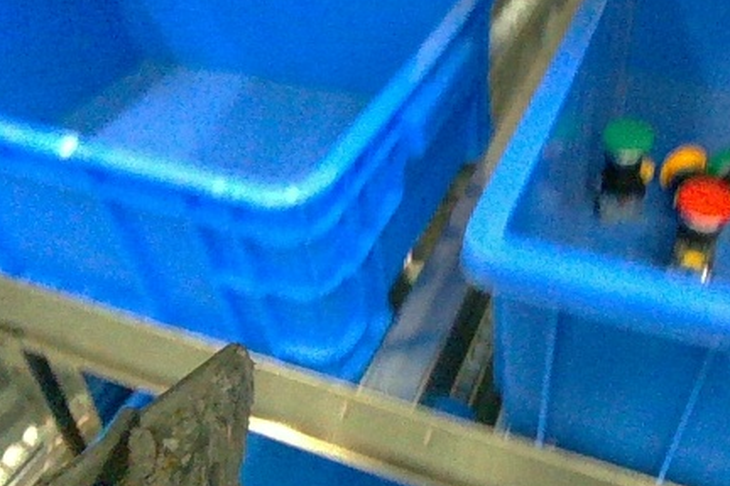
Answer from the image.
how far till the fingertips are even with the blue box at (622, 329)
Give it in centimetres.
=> Around 14.6cm.
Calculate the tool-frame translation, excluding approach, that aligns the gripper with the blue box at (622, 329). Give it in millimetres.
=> 59mm to the right, 113mm down.
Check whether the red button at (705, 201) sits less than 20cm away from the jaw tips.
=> No.
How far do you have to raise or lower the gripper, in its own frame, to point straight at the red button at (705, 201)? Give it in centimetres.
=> 15.8cm down.
